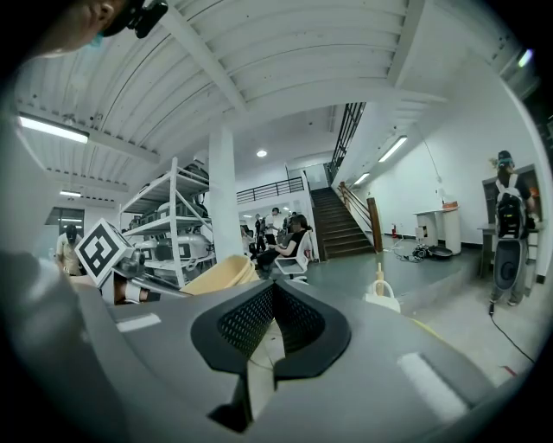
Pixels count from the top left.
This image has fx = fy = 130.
> does the camera sit more than 10 m from the spot at (303, 160)
A) Yes B) No
B) No
> I'm wondering how far the spot at (390, 234) is from the spot at (228, 135).
A) 5.26 m B) 7.67 m C) 2.48 m D) 3.61 m
A) 5.26 m
> Depth order question: does the spot at (390, 234) come after the spot at (222, 165) going away from the camera?
A) Yes B) No
A) Yes
> How far back from the lens is the spot at (228, 135)?
A) 1.56 m B) 2.46 m
A) 1.56 m
> Which sits in front relative to the camera, the spot at (315, 164) or the spot at (237, 123)?
A) the spot at (237, 123) B) the spot at (315, 164)
A) the spot at (237, 123)
> Give the 3D distance separating the spot at (222, 165) and the spot at (315, 164).
A) 3.22 m B) 7.36 m C) 4.87 m
B) 7.36 m
> Distance of the spot at (185, 262) from the lens?
A) 0.25 m B) 1.02 m C) 0.51 m
B) 1.02 m
